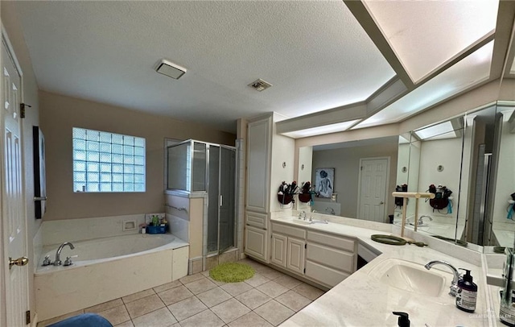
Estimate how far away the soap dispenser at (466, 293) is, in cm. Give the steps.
Edge pixels: (469, 270), (464, 311)
True size ~ 19.7 cm
Size in pixels = sqrt((469 - 464)**2 + (311 - 270)**2) = 41 px
Focal length ~ 200 px
Depth = focal length * true size / size in pixels = 200 * 19.7 / 41 = 96.1 cm
